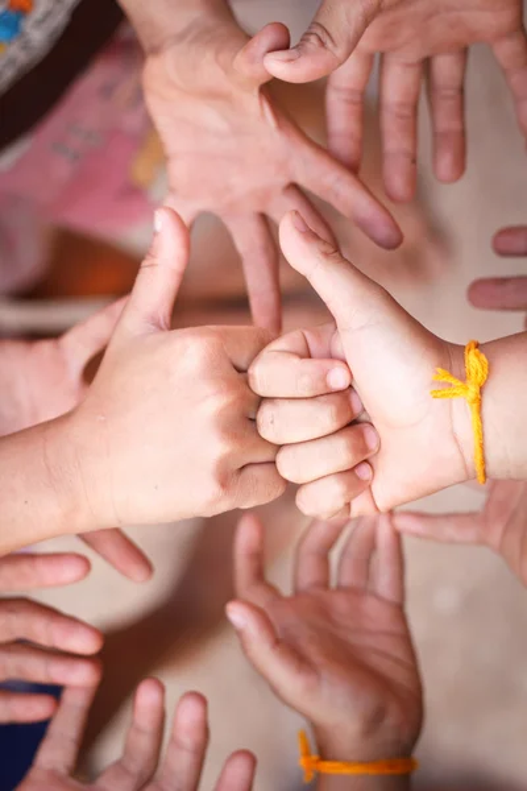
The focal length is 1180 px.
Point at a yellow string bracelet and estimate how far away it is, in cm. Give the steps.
Position in the image: (471, 396)
Endpoints: (467, 344), (480, 483)
Size in the image = √((480 − 467)² + (483 − 344)²) = 140 px
Actual size ≈ 5.3 cm
Distance = focal length × actual size ÷ size in the image = 1180 × 5.3 ÷ 140 = 44.7 cm
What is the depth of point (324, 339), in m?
0.478
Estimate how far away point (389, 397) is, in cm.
46.0
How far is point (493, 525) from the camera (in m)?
0.558
